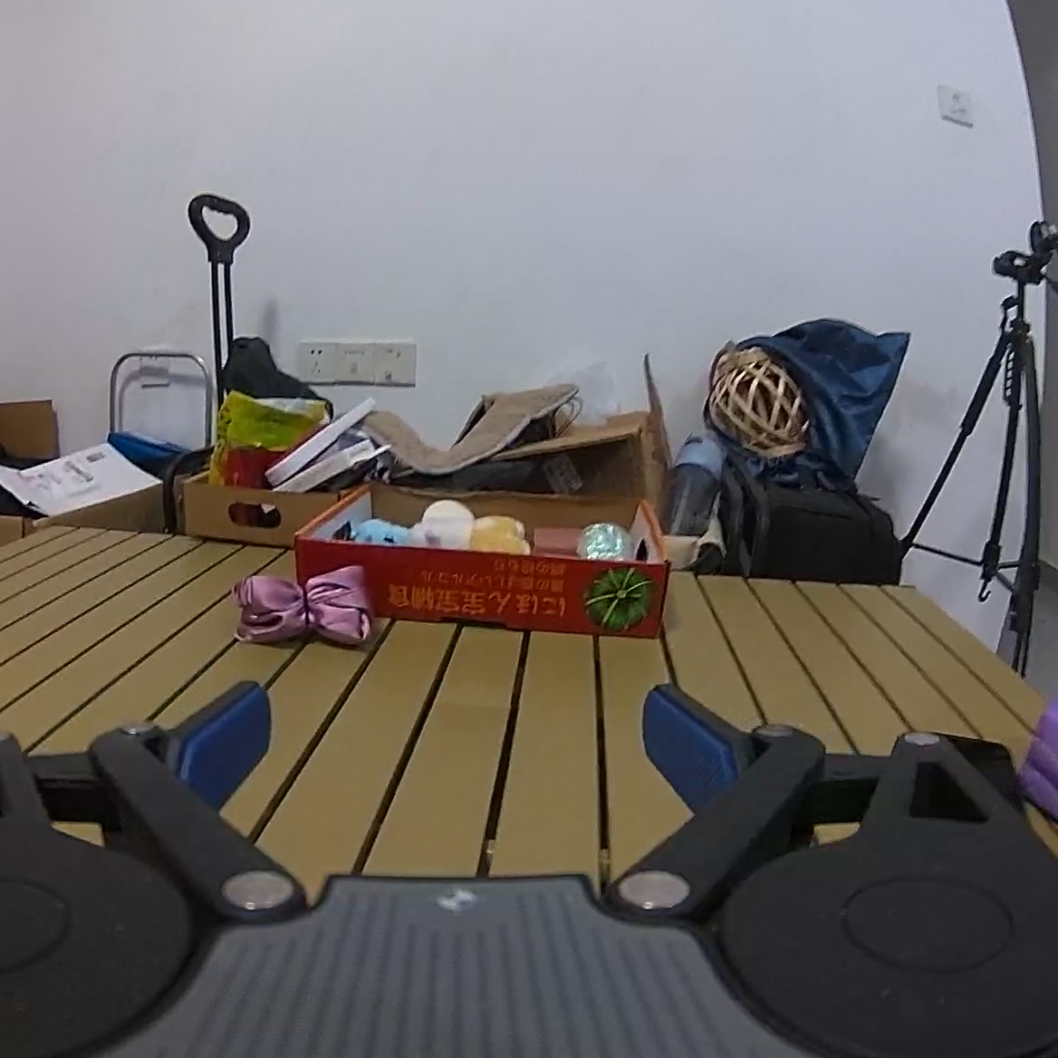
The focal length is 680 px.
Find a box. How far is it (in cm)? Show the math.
Pixel: (554, 593)
Opposite edges: (295, 550), (669, 569)
Apparent span = sqrt((669 - 295)^2 + (569 - 550)^2) = 374 px
Physical span ≈ 32.2 cm
Depth = focal length * physical span / apparent span = 680 * 32.2 / 374 = 58.5 cm
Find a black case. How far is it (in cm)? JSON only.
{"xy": [796, 524], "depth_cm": 87.1}
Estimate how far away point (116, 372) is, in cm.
143.4
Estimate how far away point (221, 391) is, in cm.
113.6
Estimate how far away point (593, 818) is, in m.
0.336
